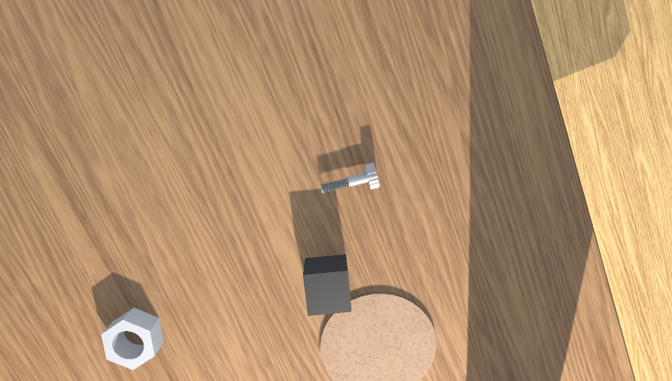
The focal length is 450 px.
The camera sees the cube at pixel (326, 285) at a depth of 33.0 cm.
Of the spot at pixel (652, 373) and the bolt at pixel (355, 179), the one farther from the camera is the spot at pixel (652, 373).
